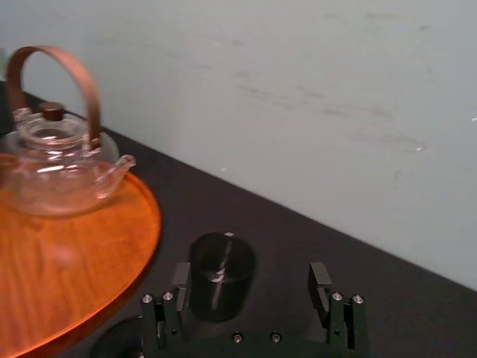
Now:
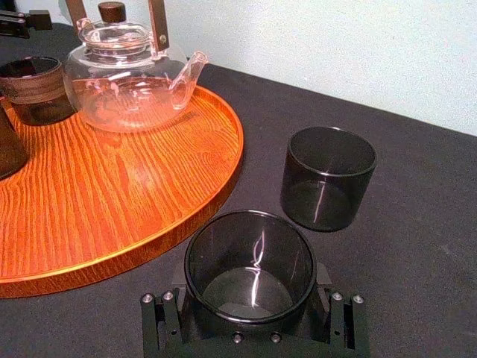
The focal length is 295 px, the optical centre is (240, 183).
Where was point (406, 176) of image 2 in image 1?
[288, 269]
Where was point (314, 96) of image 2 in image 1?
[228, 187]
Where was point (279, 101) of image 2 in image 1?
[198, 190]
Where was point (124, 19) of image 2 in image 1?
[61, 119]
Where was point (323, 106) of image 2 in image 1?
[235, 197]
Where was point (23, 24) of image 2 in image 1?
out of view
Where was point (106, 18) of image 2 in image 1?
[45, 117]
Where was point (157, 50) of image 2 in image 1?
[90, 149]
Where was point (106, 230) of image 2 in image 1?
[12, 324]
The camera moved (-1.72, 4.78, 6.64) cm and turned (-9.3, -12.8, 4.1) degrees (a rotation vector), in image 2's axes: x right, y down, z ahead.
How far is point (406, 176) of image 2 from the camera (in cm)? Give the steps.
Match in image 1: (288, 269)
Lens distortion: small
With the camera's turn undone = (288, 269) rotated by (9.3, 12.8, -4.1) degrees = (361, 217)
Disparity in x = 361 - 406 = -45 px
Pixels from centre = 361 - 240 = 121 px
Depth = (focal length × move right - pixels from centre × move ahead) / disparity = (295 × (-1.72) - 121 × 6.64) / (-45) = (-507.4 - 803.44) / (-45) = -1310.84 / (-45) = 29.1 cm
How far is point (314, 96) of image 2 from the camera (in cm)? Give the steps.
Match in image 1: (228, 187)
Lens distortion: small
With the camera's turn undone = (228, 187) rotated by (9.3, 12.8, -4.1) degrees = (293, 137)
Disparity in y = 137 - 96 = 41 px
Pixels from centre = 137 - 183 = -46 px
Depth = (focal length × move down - pixels from centre × move ahead) / disparity = (295 × 4.78 - (-46) × 6.64) / 41 = (1410.1 - (-305.44)) / 41 = 1715.54 / 41 = 41.8 cm
